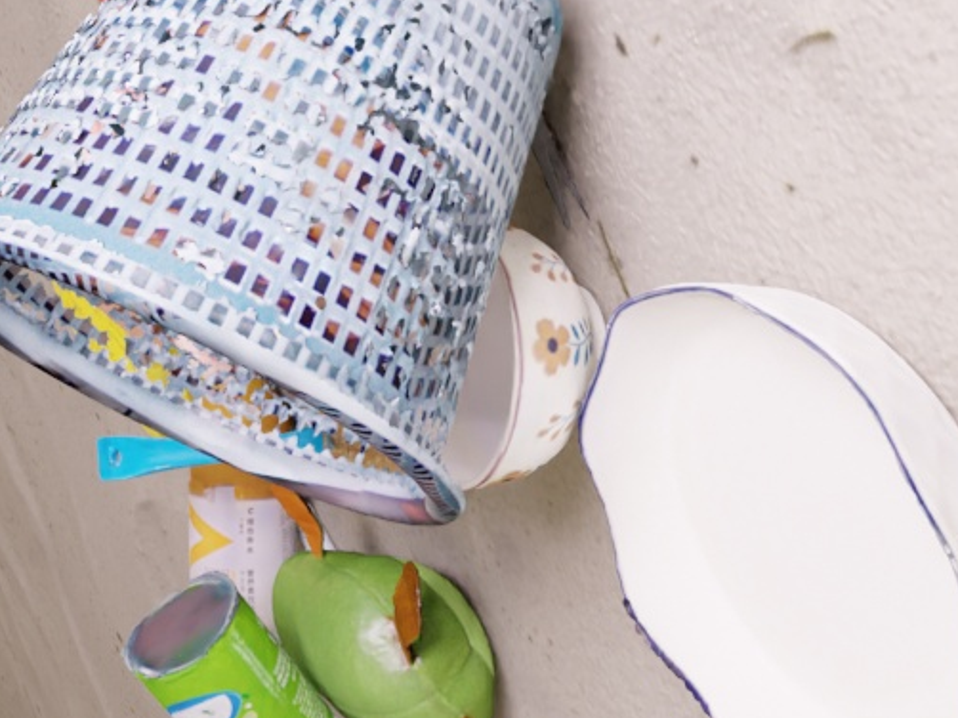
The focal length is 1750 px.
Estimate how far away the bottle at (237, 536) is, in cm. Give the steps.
Endpoints: (266, 481), (266, 626)
Real span ≈ 9.0 cm
Apparent span = 626 - 481 = 145 px
Distance = focal length · real span / apparent span = 1750 · 9.0 / 145 = 108.6 cm
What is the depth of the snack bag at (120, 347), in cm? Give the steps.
Endpoints: (42, 271), (220, 371)
Real span ≈ 13.9 cm
Apparent span = √((220 - 42)² + (371 - 271)²) = 204 px
Distance = focal length · real span / apparent span = 1750 · 13.9 / 204 = 119.2 cm
